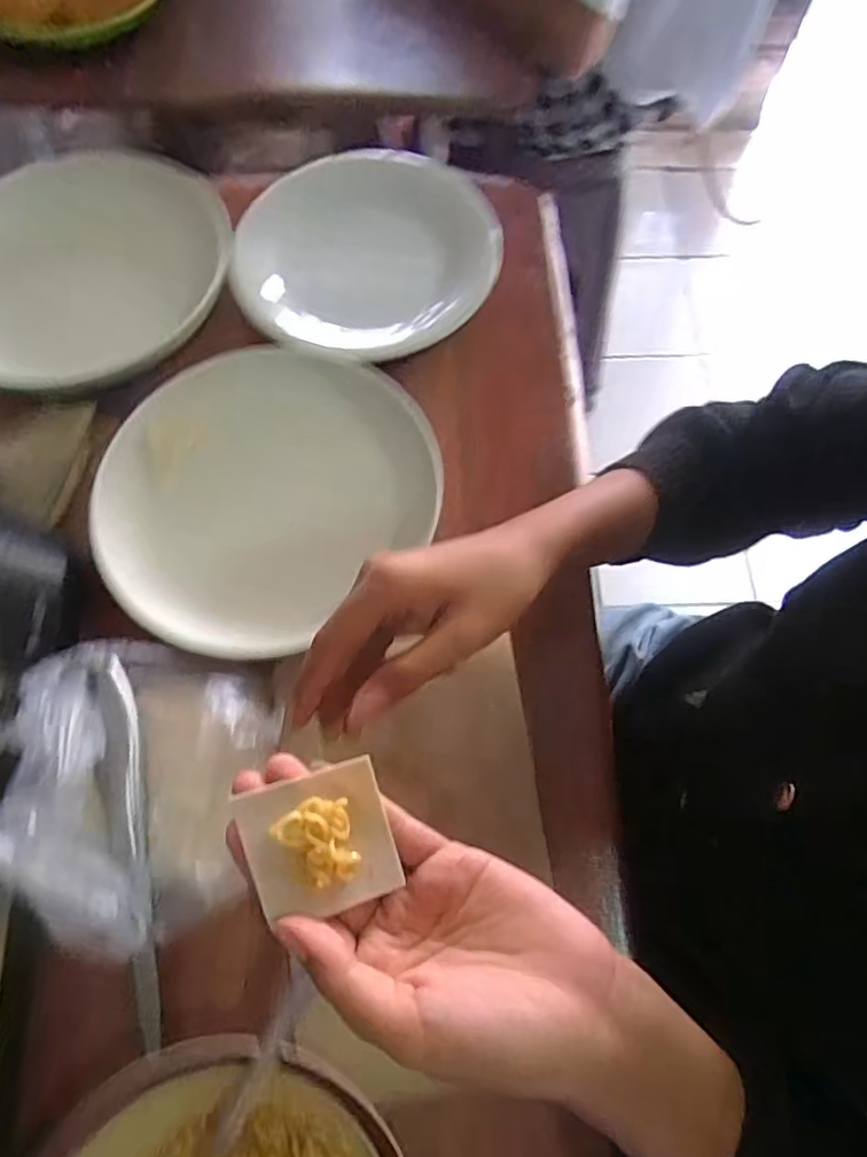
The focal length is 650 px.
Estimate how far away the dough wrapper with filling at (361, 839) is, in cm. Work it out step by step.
Opposite edges: (247, 868), (389, 824)
True span ~ 5.2 cm
Apparent span = sqrt((389 - 247)**2 + (868 - 824)**2) = 149 px
Distance from the camera = focal length * true span / apparent span = 650 * 5.2 / 149 = 22.7 cm
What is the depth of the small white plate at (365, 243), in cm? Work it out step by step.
Opposite edges: (229, 258), (503, 258)
True span ~ 20.7 cm
Apparent span = 503 - 229 = 274 px
Distance from the camera = focal length * true span / apparent span = 650 * 20.7 / 274 = 49.1 cm
